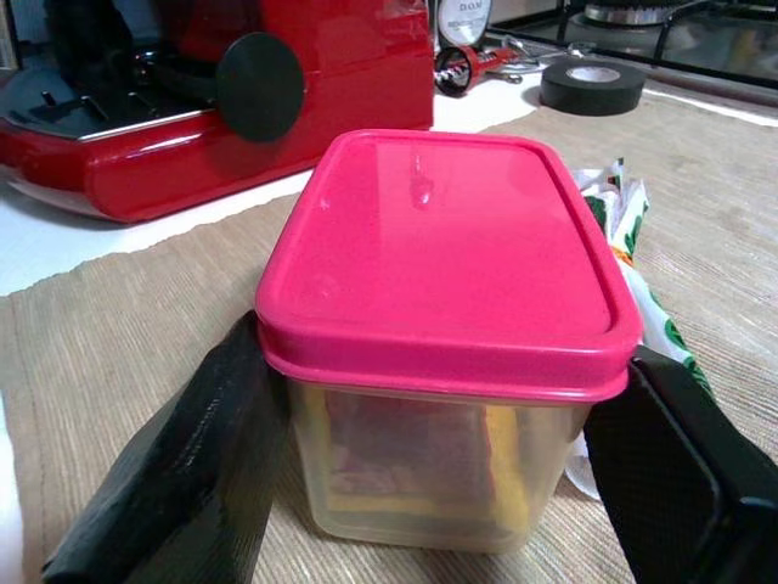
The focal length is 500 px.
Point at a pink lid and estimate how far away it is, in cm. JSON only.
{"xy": [441, 262], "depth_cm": 9.0}
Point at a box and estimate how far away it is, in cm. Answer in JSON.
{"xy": [450, 319], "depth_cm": 7.5}
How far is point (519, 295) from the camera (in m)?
0.081
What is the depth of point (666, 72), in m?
0.381
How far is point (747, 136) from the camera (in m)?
0.296
